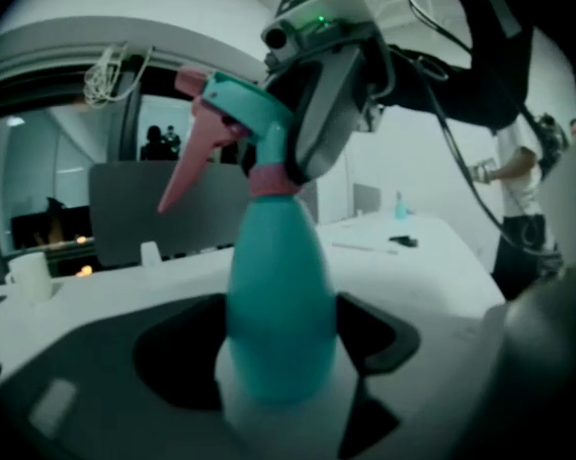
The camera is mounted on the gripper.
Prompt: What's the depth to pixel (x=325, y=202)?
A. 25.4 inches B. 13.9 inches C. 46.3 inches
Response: C.

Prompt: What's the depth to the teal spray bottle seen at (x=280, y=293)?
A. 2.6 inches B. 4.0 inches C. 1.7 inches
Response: A.

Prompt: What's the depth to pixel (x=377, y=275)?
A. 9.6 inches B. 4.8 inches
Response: A.

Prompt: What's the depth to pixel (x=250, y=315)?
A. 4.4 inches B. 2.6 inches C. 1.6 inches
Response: B.

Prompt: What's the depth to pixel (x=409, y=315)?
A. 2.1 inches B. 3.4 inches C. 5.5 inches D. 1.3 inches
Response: C.

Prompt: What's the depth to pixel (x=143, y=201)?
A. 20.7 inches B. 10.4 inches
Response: B.

